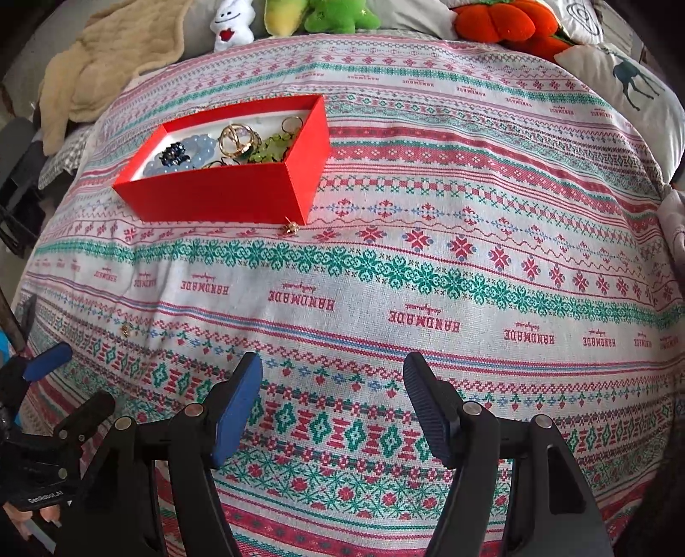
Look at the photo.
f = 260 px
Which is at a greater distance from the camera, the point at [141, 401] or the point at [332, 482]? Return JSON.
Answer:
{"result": "point at [141, 401]"}
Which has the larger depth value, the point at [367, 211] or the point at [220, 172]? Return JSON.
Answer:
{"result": "point at [367, 211]"}
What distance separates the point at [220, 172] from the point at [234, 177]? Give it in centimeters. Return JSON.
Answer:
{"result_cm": 1.1}
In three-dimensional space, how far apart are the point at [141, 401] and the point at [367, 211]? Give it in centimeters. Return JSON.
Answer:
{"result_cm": 20.4}
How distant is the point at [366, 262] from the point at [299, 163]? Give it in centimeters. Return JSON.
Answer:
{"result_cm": 7.5}
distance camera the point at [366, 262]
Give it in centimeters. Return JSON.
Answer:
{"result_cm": 15.0}
